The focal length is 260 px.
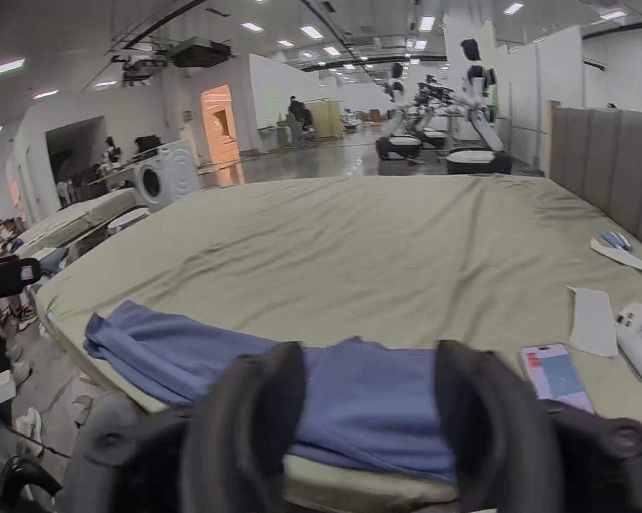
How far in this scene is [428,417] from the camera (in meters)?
0.21

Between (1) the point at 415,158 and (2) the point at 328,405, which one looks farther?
(1) the point at 415,158

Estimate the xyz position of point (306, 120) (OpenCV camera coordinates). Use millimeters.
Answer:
(-554, -4100, 7150)

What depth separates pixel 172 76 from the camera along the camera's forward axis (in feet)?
19.11

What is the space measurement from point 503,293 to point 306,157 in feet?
18.32

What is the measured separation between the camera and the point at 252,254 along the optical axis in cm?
60.6

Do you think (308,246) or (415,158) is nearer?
(308,246)

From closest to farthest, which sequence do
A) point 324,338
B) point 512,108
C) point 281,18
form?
1. point 324,338
2. point 512,108
3. point 281,18

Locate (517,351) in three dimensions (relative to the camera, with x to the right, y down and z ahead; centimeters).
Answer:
(24.2, 12.9, 25.1)

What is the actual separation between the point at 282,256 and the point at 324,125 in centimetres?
789.1

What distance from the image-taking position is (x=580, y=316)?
0.793 feet

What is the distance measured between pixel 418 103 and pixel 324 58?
5609mm

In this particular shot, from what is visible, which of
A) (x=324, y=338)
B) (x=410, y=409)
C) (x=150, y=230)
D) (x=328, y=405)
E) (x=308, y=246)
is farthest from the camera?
(x=150, y=230)

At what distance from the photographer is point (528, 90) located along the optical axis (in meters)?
2.20

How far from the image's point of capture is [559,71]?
1.40m

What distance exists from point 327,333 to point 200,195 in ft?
4.30

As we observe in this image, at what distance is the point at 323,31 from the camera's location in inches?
241.30

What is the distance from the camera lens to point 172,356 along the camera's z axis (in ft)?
1.12

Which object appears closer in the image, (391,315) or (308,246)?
(391,315)

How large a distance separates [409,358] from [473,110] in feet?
8.80

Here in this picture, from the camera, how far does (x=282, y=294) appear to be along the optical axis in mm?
454

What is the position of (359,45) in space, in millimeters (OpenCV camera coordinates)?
(948, -6782, 6434)

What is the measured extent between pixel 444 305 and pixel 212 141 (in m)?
8.75
